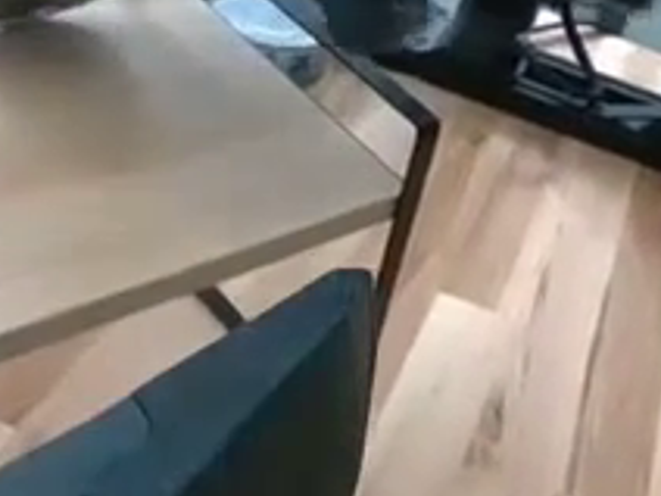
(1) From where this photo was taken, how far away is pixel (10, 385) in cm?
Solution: About 47.2 cm.
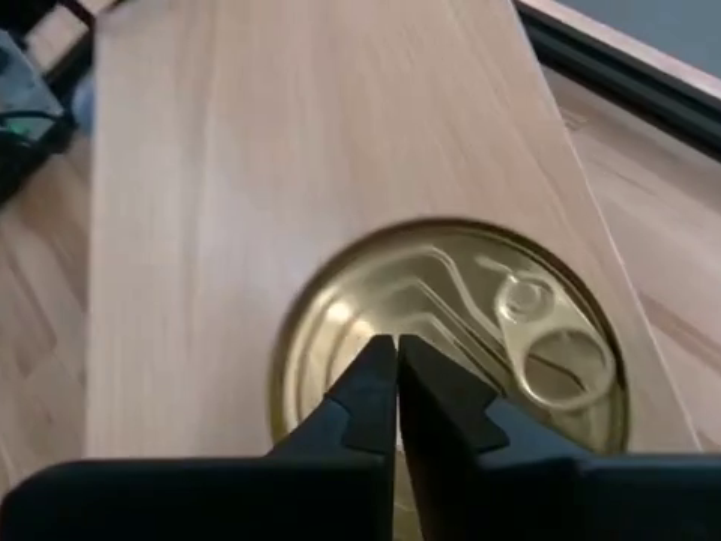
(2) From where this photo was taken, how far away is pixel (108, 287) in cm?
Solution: About 20.1 cm.
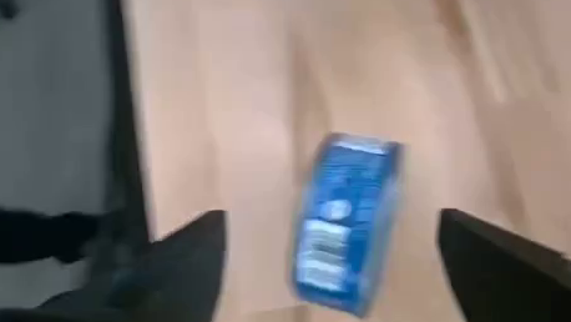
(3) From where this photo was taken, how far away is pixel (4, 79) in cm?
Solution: About 150.9 cm.
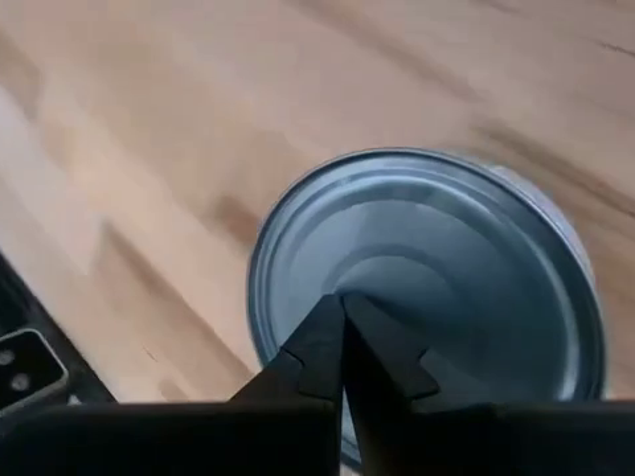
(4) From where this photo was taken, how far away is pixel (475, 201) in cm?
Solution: About 9.8 cm.
